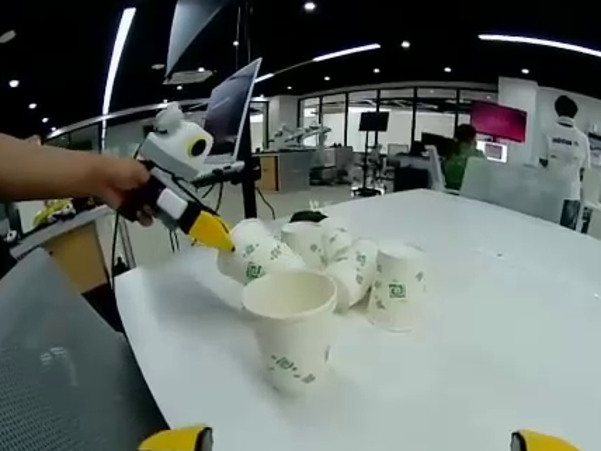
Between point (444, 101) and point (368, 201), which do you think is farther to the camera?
point (444, 101)

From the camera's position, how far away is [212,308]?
37.7cm

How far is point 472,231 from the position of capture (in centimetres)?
65.9

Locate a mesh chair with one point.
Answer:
(28,395)

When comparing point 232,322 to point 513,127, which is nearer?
point 232,322

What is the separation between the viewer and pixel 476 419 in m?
0.170

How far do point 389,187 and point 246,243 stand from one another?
4872mm

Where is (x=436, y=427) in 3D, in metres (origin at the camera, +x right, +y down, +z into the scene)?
(0.101, 0.154, 0.171)

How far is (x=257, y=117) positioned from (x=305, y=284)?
5923mm

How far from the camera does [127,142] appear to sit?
216.25 inches

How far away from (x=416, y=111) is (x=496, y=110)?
2900 millimetres

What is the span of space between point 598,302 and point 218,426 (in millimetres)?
593

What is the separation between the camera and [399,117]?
17.367 ft

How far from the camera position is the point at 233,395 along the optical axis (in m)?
0.229

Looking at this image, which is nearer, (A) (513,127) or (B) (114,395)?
(B) (114,395)

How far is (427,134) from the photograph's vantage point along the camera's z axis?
14.593 feet

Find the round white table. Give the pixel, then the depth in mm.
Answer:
[513, 351], 239 mm

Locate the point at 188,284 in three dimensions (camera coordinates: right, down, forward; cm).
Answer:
(-18.3, 8.6, 45.2)

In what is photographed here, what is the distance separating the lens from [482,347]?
0.255m
